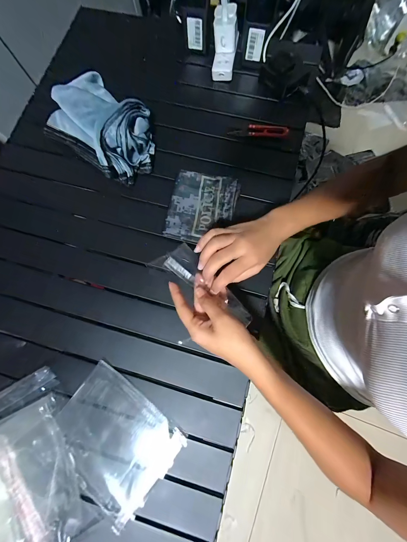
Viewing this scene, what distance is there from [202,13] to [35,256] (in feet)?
1.835

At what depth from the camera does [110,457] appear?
322 millimetres

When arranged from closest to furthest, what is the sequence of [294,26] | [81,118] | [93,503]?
[93,503] < [81,118] < [294,26]

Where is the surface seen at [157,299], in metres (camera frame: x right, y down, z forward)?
(-0.079, 0.048, 0.371)

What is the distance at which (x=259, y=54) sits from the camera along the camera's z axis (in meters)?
0.454

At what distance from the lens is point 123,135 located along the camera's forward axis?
365mm

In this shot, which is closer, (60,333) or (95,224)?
(60,333)

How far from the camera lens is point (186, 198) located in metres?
0.393

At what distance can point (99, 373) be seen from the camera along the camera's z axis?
0.347m

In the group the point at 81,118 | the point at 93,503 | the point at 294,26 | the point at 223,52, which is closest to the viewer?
the point at 93,503

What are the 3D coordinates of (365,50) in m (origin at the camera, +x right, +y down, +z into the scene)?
(0.758, -1.036, 1.012)

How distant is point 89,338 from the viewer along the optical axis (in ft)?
1.172

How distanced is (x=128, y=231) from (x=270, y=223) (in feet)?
0.831

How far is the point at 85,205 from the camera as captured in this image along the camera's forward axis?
41.4 cm

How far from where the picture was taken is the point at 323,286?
1.156 ft

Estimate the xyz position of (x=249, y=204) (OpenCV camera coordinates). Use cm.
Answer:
(8.7, -12.7, 41.1)

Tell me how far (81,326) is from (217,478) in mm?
311

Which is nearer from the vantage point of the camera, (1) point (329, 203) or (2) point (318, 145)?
(1) point (329, 203)

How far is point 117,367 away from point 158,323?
9.3 cm

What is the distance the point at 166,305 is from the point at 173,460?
22.7cm

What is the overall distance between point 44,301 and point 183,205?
11.63 inches

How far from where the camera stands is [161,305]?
0.369 metres
